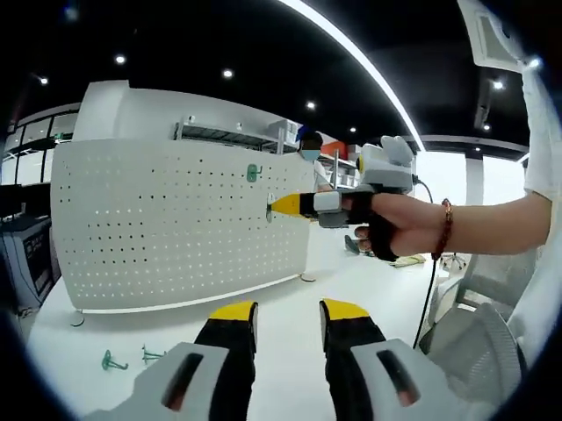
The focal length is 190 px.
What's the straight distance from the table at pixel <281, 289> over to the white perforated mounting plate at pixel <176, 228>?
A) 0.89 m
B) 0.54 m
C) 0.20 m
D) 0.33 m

D

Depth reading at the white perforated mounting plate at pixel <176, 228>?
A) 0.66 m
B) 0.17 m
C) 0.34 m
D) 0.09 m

C

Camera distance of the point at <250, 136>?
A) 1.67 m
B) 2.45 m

B

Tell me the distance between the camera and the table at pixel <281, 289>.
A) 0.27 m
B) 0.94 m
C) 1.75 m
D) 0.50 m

D

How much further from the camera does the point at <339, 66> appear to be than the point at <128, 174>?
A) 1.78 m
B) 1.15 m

A

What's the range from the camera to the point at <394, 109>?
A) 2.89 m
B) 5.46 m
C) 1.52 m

A

